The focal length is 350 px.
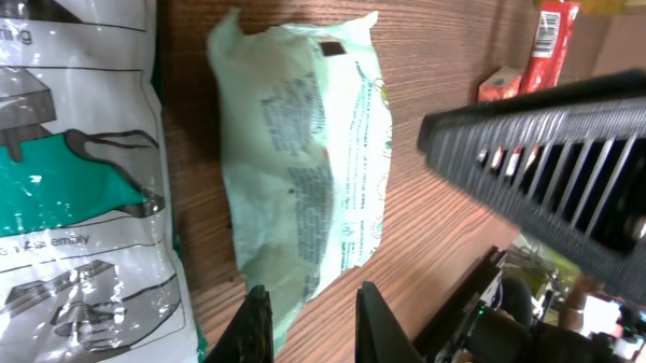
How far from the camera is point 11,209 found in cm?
7.6

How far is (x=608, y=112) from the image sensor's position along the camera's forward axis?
0.313ft

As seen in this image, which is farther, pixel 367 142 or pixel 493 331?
pixel 493 331

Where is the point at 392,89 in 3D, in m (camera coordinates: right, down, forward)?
(0.039, -0.052, 0.196)

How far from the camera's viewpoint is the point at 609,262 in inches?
4.13

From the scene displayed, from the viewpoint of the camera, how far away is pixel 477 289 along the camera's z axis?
45.1 centimetres

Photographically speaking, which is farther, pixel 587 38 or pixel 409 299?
pixel 587 38

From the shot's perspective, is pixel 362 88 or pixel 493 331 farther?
pixel 493 331

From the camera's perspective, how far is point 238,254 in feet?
0.435

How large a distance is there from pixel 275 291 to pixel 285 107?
65mm

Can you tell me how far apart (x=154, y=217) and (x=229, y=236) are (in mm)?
48

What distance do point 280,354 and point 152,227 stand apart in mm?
136

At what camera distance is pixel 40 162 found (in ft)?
0.252

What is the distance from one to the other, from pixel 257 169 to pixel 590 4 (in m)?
0.353

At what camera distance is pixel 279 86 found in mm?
101

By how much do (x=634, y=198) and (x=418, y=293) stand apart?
265 millimetres

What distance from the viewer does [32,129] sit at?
74 mm

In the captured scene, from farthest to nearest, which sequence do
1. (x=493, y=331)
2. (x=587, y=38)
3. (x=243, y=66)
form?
(x=587, y=38), (x=493, y=331), (x=243, y=66)

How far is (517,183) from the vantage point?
0.109 meters

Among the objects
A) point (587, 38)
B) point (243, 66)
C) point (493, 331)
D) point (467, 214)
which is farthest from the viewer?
point (587, 38)

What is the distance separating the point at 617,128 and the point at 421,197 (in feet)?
0.589

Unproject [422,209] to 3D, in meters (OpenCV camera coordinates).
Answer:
(0.080, 0.023, 0.282)

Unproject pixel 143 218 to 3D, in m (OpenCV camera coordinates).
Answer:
(-0.050, 0.010, 0.096)
